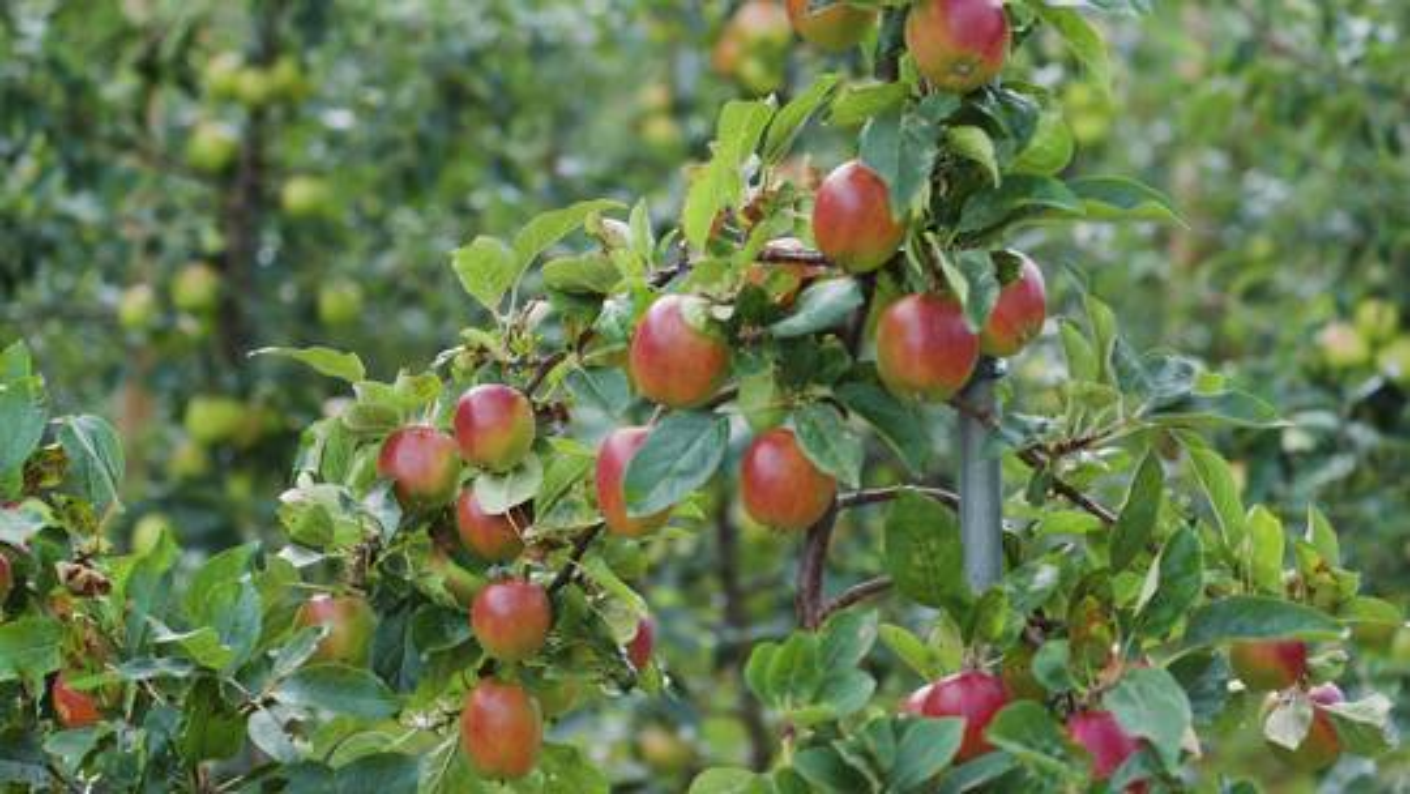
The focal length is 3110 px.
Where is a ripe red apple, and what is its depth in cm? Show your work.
Pixel: (855, 218)
Edge pixels: (842, 165), (868, 270)
Size in the image = √((868 − 842)² + (270 − 165)²) = 108 px
Actual size ≈ 6.8 cm
Distance from the camera = focal length × actual size / size in the image = 3110 × 6.8 / 108 = 195.8 cm
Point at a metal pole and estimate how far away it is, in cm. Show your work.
Pixel: (980, 481)
Edge pixels: (980, 359), (980, 591)
Size in the image = 591 − 359 = 232 px
Actual size ≈ 15.1 cm
Distance from the camera = focal length × actual size / size in the image = 3110 × 15.1 / 232 = 202.4 cm
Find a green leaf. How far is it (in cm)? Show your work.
Pixel: (1259, 622)
Edge pixels: (1186, 628), (1338, 622)
Size in the image = √((1338 − 1186)² + (628 − 622)²) = 152 px
Actual size ≈ 9.3 cm
Distance from the camera = focal length × actual size / size in the image = 3110 × 9.3 / 152 = 190.3 cm
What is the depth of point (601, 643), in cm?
216.9
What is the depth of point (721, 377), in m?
1.986
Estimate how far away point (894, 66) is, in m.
2.072
